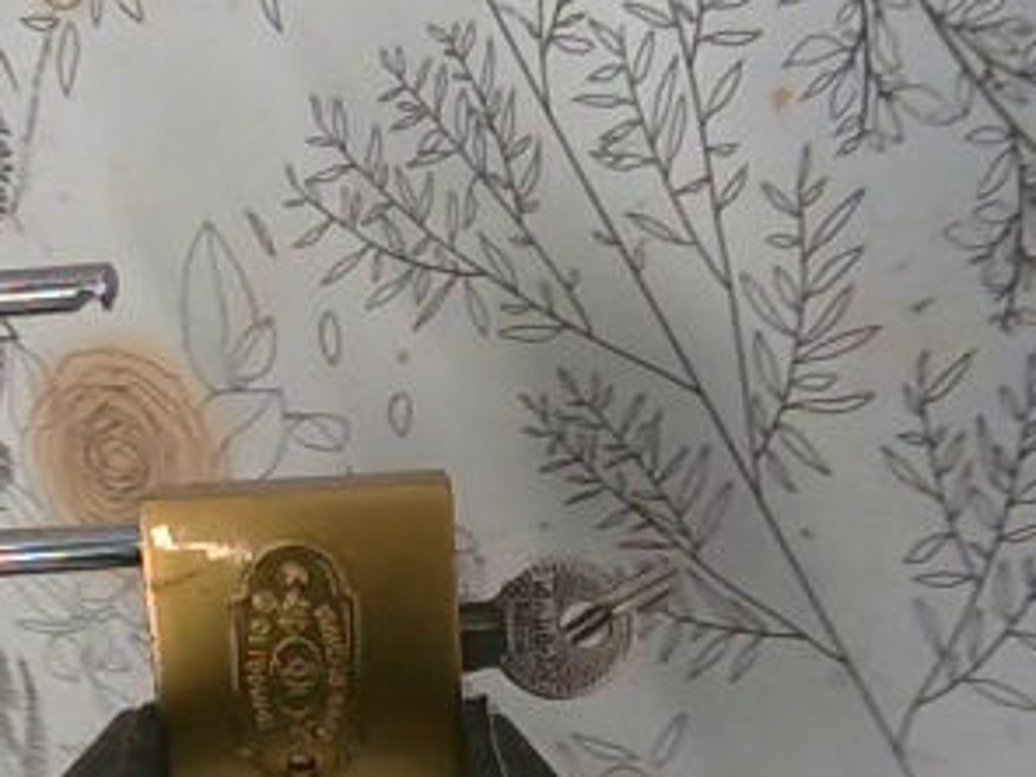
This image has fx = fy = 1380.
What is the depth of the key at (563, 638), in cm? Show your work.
Physical span: about 1.5 cm
Edge pixels: (558, 696), (572, 557)
Span in the image = sqrt((572 - 558)^2 + (696 - 557)^2) = 140 px
Depth = focal length * physical span / span in the image = 1380 * 1.5 / 140 = 14.8 cm
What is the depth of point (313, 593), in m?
0.136
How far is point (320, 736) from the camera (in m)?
0.140
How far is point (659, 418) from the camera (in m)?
0.182
